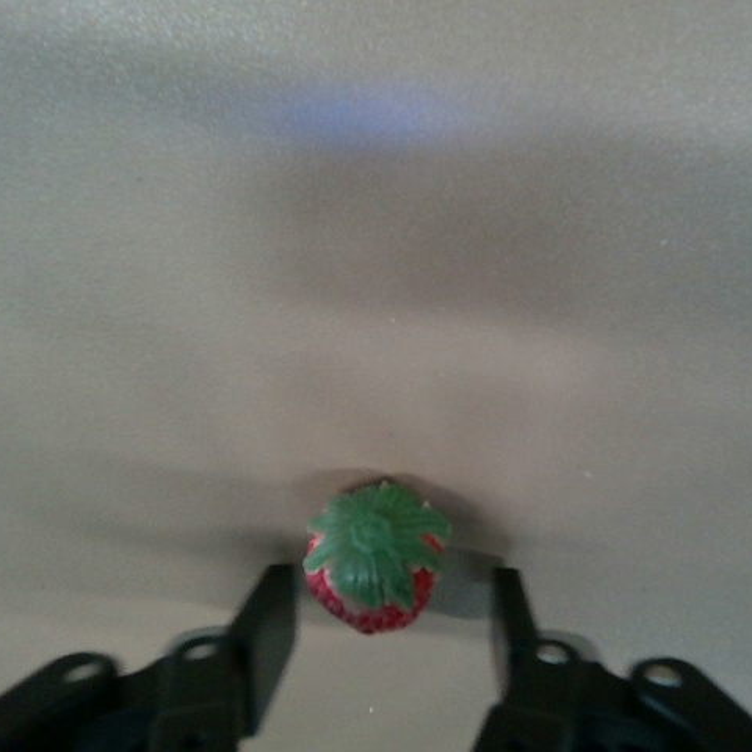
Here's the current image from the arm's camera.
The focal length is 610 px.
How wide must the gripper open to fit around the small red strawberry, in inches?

1.1 inches.

